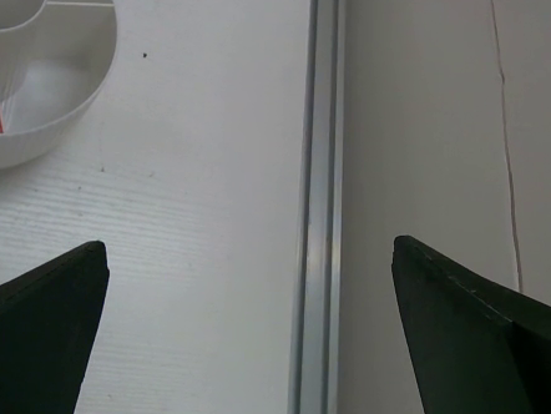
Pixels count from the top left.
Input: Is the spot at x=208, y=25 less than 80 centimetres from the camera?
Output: yes
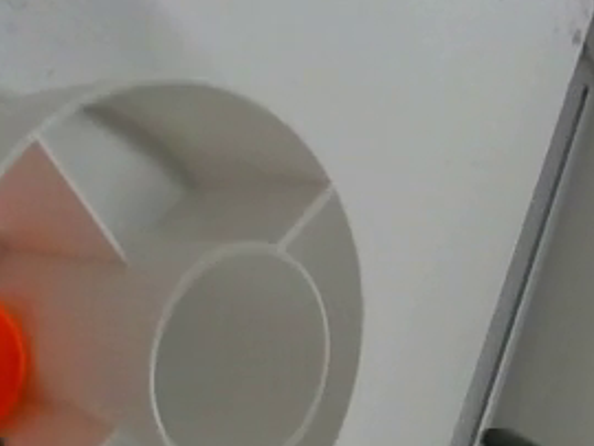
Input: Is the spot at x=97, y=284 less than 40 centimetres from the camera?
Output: yes
